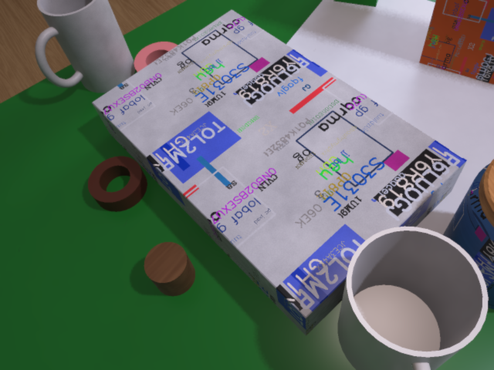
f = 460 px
* **the box seen at (276, 159) z-depth:** 0.407 m.
* **distance the box seen at (276, 159) to the mug seen at (85, 44):** 0.253 m.
* **the mug seen at (85, 44) depth value:** 0.492 m.
* **more distant: the cylinder seen at (170, 268) or the spot at (217, 35):** The spot at (217, 35).
* **estimated 3D distance, the spot at (398, 266) to the cylinder seen at (170, 268):** 0.184 m.
* **the spot at (252, 284) to the spot at (52, 347) straight line:** 0.182 m.
* **foreground pick, the spot at (62, 54) vs the spot at (52, 347):** The spot at (52, 347).
* **the spot at (217, 35) ↔ the spot at (305, 17) distance:** 0.143 m.
